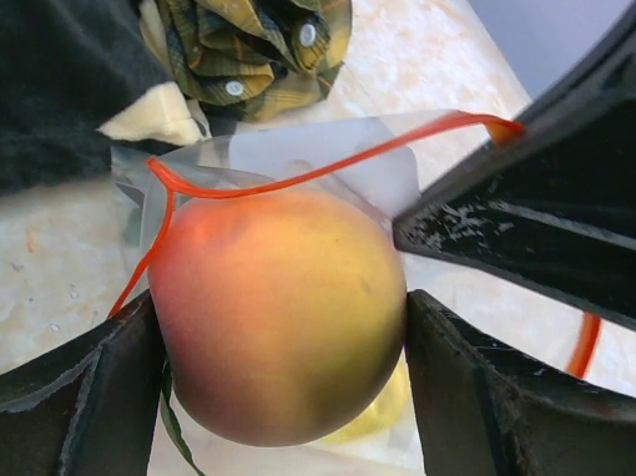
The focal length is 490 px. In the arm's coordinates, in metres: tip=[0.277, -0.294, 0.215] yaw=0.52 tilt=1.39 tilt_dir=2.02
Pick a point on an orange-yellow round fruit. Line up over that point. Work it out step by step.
Orange-yellow round fruit: pixel (277, 288)
Going straight down, the gripper lands at: (288, 302)
Gap right in the image ≈ -0.017 m
Gap up in the image ≈ -0.011 m (measured parallel to the ground, though from here the point appears above the landing spot)
Image right, in the arm's axes = (cos(yaw), sin(yaw)) = (cos(0.52), sin(0.52)) = (0.868, 0.497)
Image up, in the arm's axes = (-sin(yaw), cos(yaw)) = (-0.497, 0.868)
Move = gap right × image right + gap up × image up = -0.017 × (0.868, 0.497) + (-0.011) × (-0.497, 0.868) = (-0.009, -0.018) m
Target = tip + move = (0.277, -0.294) + (-0.009, -0.018) = (0.268, -0.312) m
Length of the move = √((-0.009)² + (-0.018)²) = 0.02012 m
Already lined up (within 0.02 m)? 0.02012 ≥ 0.02, so no
